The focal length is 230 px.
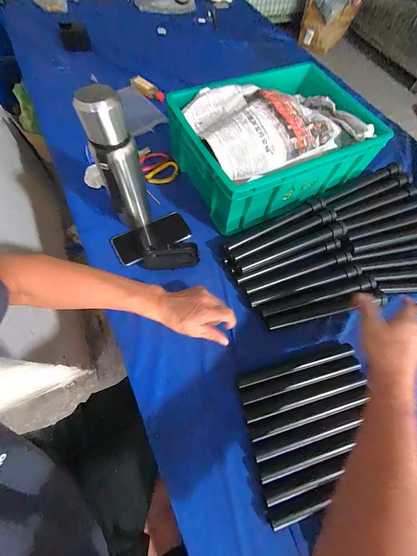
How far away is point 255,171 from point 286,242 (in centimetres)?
15.2

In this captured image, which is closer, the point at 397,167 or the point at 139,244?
the point at 139,244

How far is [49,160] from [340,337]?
49.70 inches

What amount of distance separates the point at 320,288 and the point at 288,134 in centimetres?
31.6

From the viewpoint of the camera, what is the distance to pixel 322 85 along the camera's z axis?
0.597 meters

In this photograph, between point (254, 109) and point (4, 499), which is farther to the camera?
point (254, 109)

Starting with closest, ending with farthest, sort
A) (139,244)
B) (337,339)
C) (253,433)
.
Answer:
(253,433) → (337,339) → (139,244)

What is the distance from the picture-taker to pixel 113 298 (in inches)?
14.78

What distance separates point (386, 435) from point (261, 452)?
0.178m

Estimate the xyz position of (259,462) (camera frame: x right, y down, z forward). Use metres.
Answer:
(0.075, 0.272, 0.343)

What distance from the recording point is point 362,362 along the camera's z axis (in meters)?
0.410

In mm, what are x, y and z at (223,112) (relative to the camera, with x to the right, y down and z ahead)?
(32, -363, 511)

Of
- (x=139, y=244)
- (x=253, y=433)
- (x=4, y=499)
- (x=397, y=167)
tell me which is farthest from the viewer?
(x=397, y=167)

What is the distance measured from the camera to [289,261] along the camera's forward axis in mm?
488

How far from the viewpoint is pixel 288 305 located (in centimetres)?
45.1

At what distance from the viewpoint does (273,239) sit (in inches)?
18.92

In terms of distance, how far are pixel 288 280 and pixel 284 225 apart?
0.382 feet

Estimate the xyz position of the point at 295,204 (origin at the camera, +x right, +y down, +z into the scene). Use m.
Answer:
(0.210, -0.179, 0.564)

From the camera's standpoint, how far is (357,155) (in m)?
0.492

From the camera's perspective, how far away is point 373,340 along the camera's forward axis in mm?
314

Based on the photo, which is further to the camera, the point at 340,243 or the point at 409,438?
the point at 340,243

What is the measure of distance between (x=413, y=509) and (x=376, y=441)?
56 mm

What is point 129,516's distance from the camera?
0.397 meters
